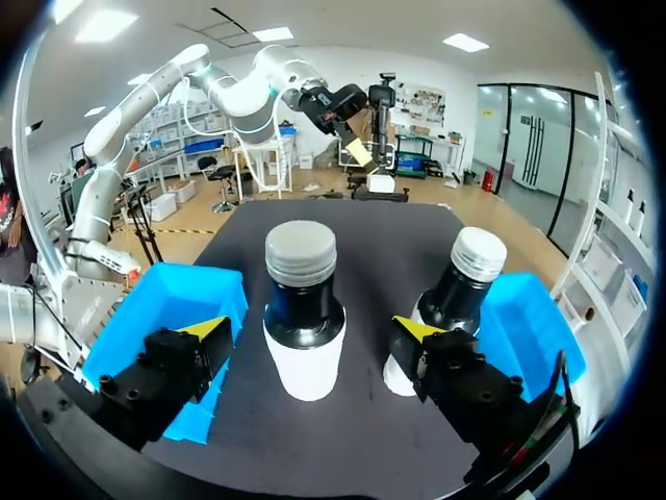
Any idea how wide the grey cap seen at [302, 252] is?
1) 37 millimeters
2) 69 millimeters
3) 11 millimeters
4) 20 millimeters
1) 37 millimeters
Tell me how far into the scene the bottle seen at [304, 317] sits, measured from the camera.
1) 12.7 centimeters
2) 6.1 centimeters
1) 12.7 centimeters
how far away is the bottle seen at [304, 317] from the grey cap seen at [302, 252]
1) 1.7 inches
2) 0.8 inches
1) 1.7 inches
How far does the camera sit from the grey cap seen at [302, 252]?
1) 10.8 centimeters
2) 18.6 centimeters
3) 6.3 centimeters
1) 10.8 centimeters
